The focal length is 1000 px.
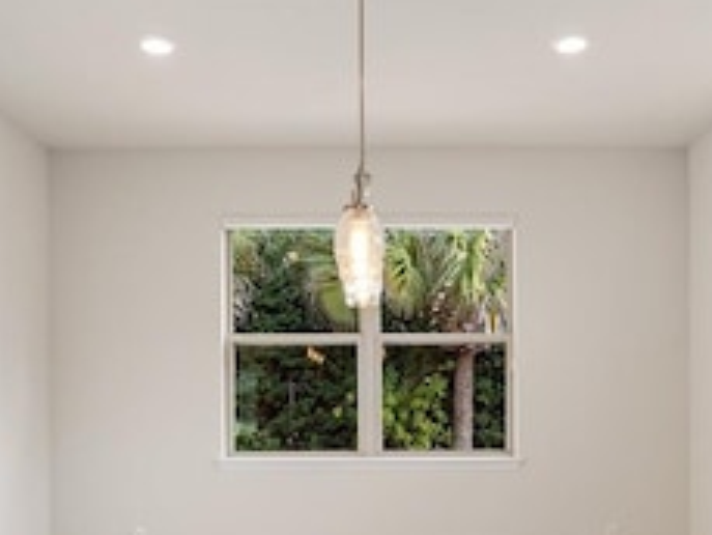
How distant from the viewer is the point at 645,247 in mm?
5844

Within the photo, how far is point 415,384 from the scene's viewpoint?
597 cm

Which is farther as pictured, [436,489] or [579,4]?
[436,489]

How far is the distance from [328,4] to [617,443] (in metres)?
3.15

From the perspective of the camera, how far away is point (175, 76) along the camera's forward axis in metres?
4.70

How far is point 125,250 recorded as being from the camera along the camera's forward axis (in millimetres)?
5952

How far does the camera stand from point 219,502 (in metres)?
5.74

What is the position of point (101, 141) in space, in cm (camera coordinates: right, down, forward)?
(-142, -68, 587)

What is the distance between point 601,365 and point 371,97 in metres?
2.08

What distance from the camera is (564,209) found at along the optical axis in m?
5.89

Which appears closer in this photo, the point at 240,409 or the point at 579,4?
the point at 579,4

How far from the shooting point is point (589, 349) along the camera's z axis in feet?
18.9

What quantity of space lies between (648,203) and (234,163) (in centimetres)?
242

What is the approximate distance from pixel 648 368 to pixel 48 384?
348cm

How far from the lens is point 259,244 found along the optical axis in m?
6.06

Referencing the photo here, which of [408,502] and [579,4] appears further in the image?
[408,502]

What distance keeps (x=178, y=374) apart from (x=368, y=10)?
2.72 m

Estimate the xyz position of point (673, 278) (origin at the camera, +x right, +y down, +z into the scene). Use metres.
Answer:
(1.86, 0.07, 5.82)

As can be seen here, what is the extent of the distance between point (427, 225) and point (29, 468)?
2.61 m

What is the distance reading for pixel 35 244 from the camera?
575cm

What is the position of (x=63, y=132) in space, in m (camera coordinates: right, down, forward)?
(-1.57, -0.70, 5.68)
